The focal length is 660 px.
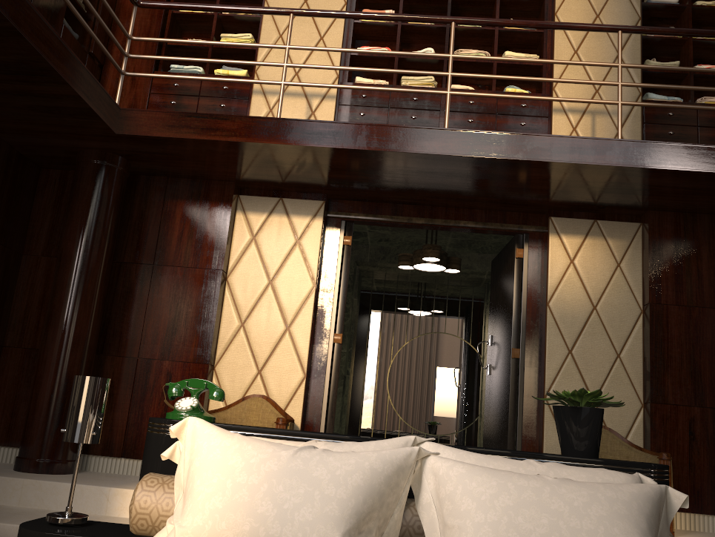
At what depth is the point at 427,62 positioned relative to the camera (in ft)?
15.9

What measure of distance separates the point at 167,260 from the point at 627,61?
3418 mm

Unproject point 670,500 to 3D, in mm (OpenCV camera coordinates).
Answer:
(630, 467, 1314)

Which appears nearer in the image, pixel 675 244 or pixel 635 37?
pixel 675 244

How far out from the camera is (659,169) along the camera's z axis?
3.59 meters

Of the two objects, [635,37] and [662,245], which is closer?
[662,245]

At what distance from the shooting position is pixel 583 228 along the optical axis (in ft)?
14.1

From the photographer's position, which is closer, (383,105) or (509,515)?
(509,515)

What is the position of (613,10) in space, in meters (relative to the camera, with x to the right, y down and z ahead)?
(1.81, -1.83, 4.66)

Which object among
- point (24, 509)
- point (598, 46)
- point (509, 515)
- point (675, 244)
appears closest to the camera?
point (509, 515)

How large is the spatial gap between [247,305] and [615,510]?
3.34 metres

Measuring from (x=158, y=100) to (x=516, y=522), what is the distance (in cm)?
432

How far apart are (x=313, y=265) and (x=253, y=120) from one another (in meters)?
1.04

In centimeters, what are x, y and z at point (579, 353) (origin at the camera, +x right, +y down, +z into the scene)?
(139, 53, 410)

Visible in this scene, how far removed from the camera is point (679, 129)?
4.48 metres

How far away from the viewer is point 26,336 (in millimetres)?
4228

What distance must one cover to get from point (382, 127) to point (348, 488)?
2807 mm

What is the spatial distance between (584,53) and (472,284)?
2359 mm

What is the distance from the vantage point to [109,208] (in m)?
4.08

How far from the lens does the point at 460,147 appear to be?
12.1 ft

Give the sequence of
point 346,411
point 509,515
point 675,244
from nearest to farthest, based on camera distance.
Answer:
point 509,515
point 675,244
point 346,411

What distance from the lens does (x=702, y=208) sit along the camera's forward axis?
4.08 meters

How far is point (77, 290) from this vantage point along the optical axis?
390 centimetres
